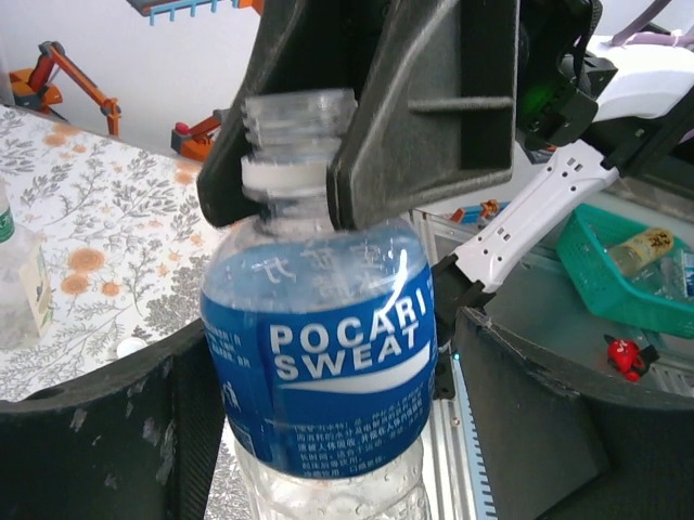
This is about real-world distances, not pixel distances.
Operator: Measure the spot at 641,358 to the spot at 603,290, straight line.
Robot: About 12.9 cm
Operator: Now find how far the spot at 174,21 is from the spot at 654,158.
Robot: About 66.7 cm
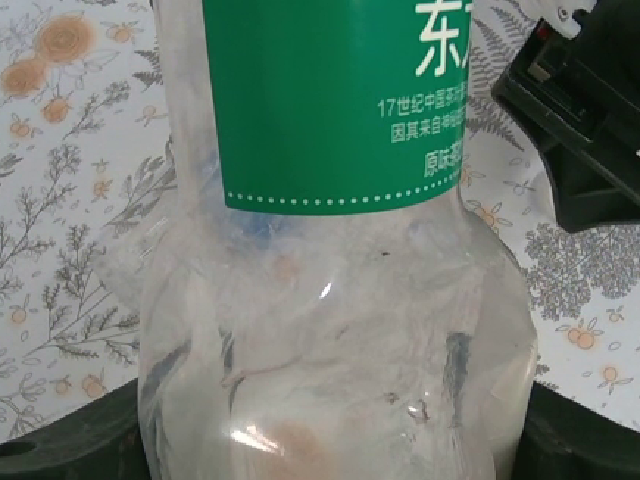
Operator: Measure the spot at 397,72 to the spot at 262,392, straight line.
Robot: About 5.2 cm
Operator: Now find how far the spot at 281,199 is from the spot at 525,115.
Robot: About 21.4 cm
